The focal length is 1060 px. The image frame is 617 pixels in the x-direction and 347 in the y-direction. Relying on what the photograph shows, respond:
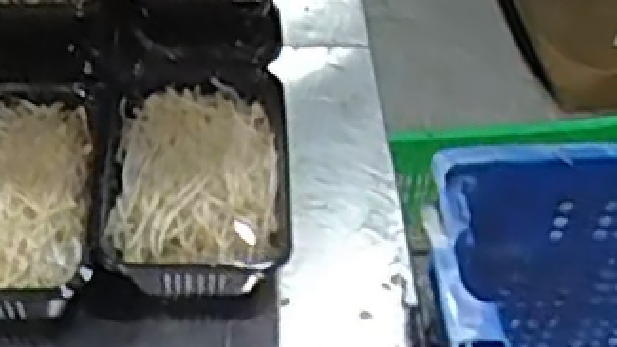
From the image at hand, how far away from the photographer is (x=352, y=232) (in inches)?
29.29

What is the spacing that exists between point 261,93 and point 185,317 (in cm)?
16.9

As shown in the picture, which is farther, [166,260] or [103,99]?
[103,99]

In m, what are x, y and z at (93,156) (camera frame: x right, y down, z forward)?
(-0.144, -0.011, 0.704)

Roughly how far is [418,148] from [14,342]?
38.51 inches

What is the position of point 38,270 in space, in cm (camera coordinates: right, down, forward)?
(-16.4, 5.9, 64.3)

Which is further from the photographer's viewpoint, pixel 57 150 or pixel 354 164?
pixel 354 164

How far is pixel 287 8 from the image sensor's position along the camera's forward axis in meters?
0.921

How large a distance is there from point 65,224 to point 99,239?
0.080ft

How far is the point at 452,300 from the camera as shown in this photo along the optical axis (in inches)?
23.89

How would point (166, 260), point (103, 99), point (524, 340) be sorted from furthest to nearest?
point (524, 340), point (103, 99), point (166, 260)

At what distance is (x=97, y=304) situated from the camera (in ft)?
2.252

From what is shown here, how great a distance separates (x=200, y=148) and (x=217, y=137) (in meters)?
0.017

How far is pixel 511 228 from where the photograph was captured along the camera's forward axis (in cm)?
75.4

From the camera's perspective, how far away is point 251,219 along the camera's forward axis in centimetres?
67.7

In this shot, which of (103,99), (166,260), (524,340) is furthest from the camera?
(524,340)

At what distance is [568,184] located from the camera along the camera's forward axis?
726mm

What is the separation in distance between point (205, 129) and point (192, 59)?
3.23 inches

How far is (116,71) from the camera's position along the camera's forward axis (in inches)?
30.55

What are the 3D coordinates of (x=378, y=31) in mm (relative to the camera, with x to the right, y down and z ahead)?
(145, -294, 2176)

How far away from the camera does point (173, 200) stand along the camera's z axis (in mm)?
671

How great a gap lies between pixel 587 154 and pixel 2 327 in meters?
0.398

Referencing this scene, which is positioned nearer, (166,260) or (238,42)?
(166,260)
